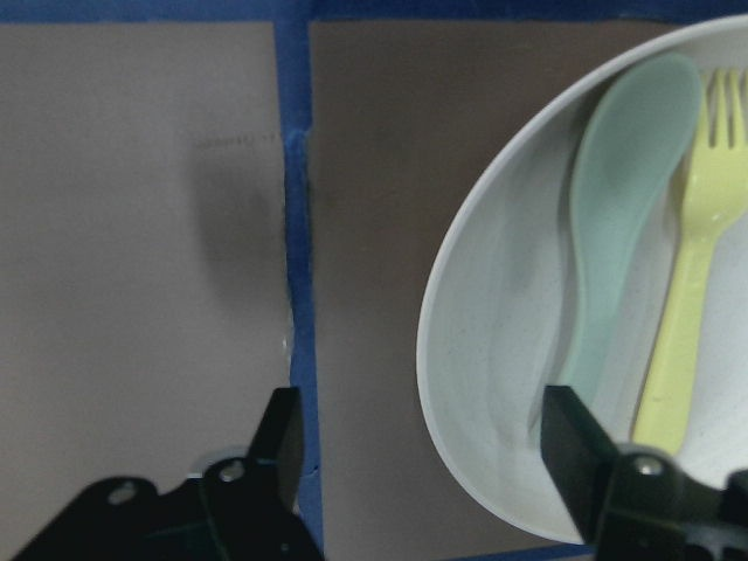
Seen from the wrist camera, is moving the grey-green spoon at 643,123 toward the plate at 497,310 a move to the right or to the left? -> left
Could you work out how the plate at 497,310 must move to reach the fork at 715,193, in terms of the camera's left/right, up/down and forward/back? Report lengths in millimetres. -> 66 mm to the right / 40 mm up / 26 mm back
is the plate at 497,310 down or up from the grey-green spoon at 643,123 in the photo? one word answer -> down
